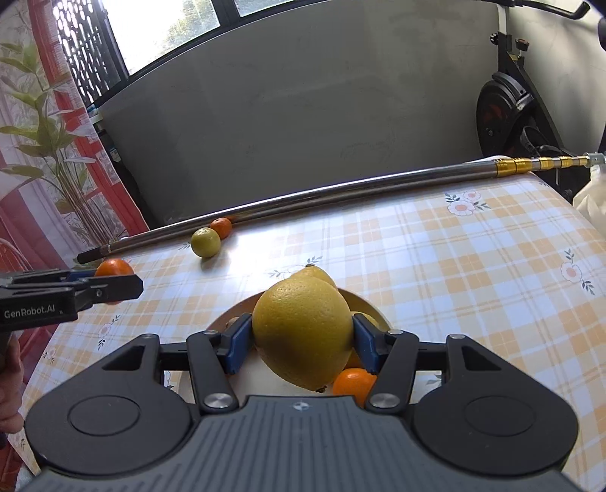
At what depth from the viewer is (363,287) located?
29.3 centimetres

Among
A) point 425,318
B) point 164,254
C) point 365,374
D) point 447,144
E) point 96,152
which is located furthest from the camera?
point 447,144

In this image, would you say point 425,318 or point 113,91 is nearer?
point 425,318

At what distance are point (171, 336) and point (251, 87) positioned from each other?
126.2cm

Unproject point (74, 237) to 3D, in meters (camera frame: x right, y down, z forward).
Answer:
(-0.774, -0.041, 0.740)

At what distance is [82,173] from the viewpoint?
0.758 metres

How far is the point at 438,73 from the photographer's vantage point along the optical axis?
104.5 cm

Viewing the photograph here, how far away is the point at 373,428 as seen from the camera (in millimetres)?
47

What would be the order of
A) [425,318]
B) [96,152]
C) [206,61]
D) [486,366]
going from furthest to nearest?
[206,61]
[96,152]
[425,318]
[486,366]

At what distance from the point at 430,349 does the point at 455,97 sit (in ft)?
4.840

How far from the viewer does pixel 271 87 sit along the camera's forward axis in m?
1.194

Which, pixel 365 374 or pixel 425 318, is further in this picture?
pixel 425 318

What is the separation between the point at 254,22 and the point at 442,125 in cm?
104.2

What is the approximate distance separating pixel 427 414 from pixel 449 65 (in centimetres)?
149.6

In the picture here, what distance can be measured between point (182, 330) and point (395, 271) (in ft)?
0.856

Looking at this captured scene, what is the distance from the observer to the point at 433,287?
26.1cm

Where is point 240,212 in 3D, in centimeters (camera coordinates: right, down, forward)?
(-10.2, -6.3, 47.5)

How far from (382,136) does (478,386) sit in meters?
1.431

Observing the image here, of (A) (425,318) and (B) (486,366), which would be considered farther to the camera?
(A) (425,318)

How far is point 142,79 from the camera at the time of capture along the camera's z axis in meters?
1.161

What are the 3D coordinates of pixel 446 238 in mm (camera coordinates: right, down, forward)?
(174, -13, 305)

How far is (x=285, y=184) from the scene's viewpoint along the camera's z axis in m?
1.528

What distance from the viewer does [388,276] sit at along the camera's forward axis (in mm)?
293
